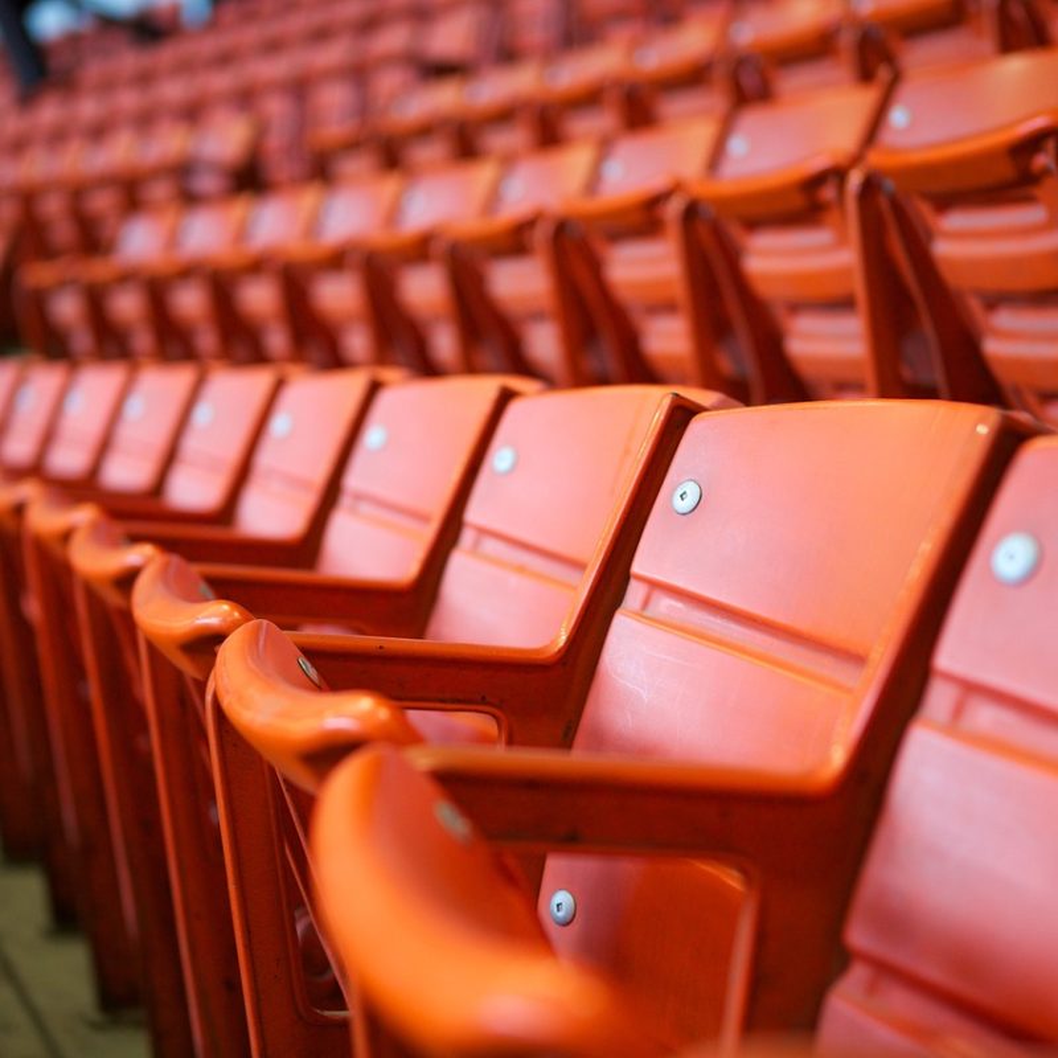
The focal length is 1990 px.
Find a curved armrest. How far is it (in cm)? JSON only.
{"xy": [626, 800], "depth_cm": 158.4}
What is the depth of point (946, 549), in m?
1.680
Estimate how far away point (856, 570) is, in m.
1.750
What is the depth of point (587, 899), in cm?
189.6
